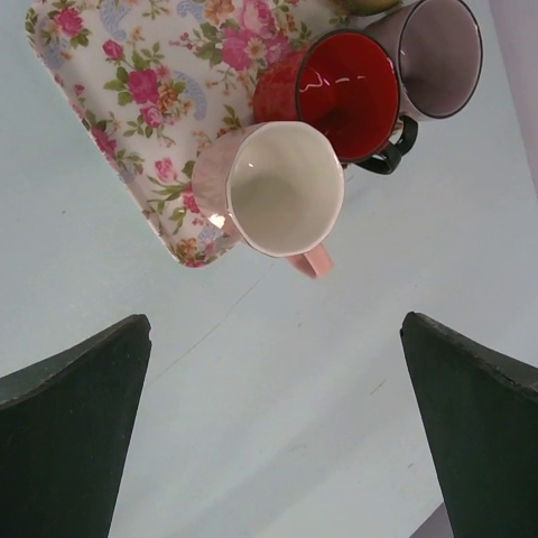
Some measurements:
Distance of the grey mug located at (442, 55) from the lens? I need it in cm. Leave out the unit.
35.6
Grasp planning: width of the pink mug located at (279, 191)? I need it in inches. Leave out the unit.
4.2
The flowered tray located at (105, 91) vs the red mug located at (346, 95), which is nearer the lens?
flowered tray
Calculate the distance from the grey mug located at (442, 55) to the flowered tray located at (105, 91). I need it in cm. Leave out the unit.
26.7
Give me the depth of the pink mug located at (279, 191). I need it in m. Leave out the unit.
0.347
